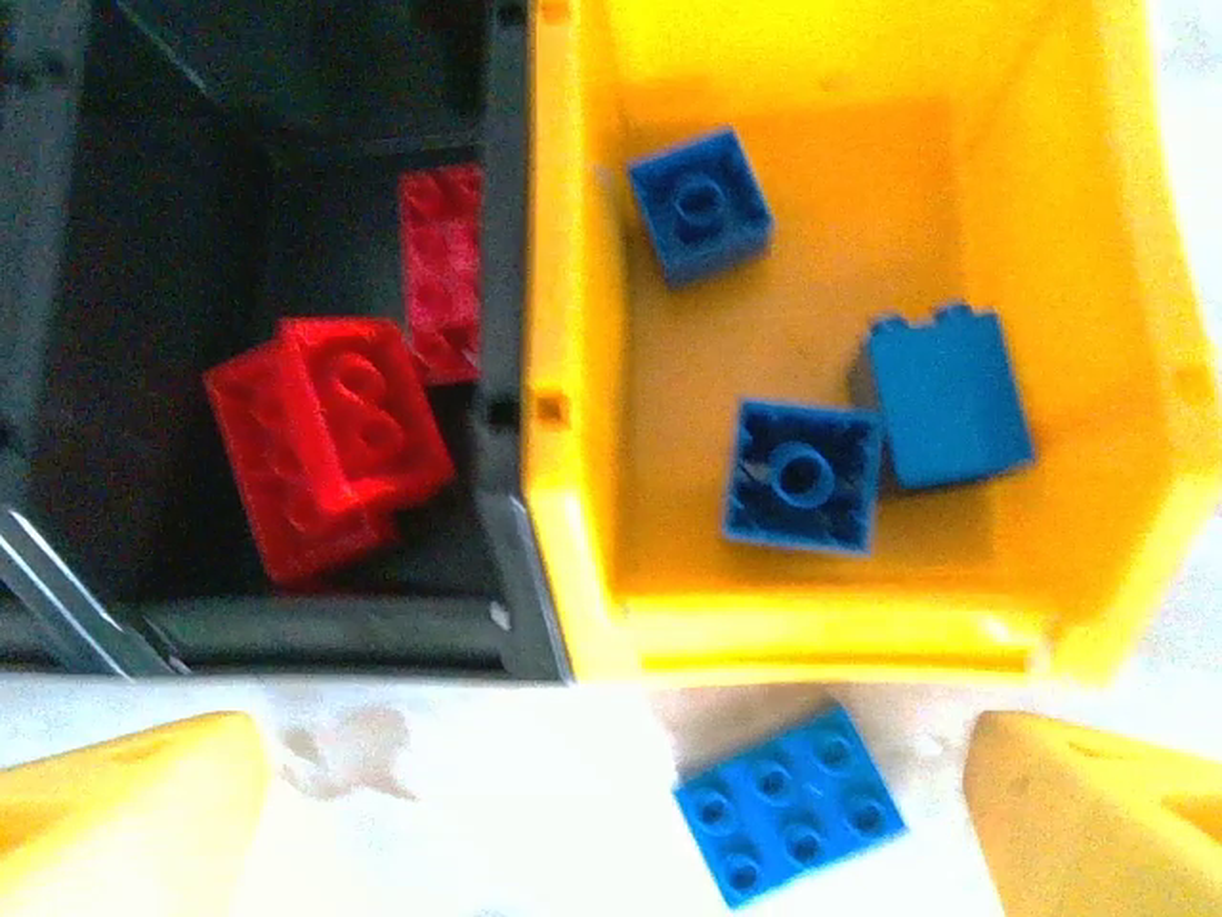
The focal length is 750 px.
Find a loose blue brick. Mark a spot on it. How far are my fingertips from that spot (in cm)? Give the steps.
Where the fingertips would meet: at (616, 750), depth ~ 9.3 cm
Loose blue brick: at (787, 828), depth ~ 17.9 cm
Ahead = object depth - fingertip depth = 17.9 - 9.3 = 8.6 cm
Right of the fingertips ~ 4.2 cm
Down from the fingertips ~ 5.1 cm
Distance = sqrt(ahead**2 + right**2 + down**2) = sqrt(8.6**2 + 4.2**2 + 5.1**2) = 10.8 cm
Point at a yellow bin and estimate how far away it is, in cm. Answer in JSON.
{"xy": [575, 383], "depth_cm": 14.4}
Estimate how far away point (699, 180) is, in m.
0.205
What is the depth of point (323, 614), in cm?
18.0
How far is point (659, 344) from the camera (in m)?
0.222
